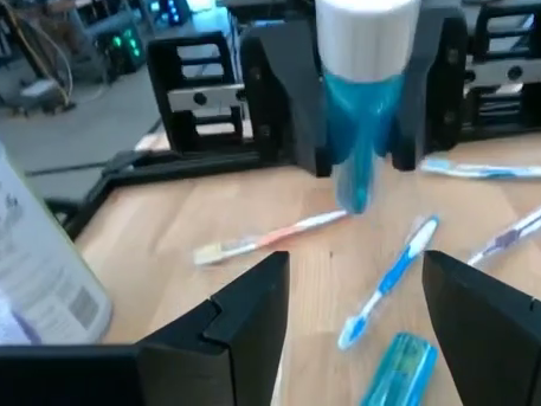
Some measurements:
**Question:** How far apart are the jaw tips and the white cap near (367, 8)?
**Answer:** 66 mm.

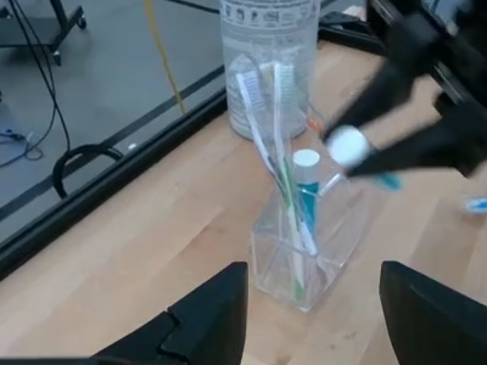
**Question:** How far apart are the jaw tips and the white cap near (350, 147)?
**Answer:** 133 mm.

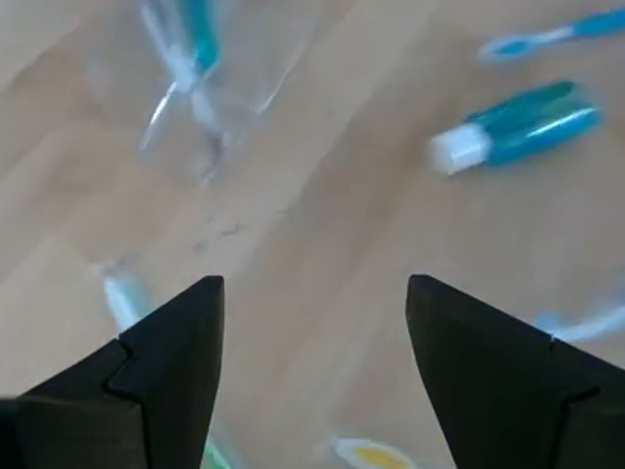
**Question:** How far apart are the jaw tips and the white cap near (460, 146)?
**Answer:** 181 mm.

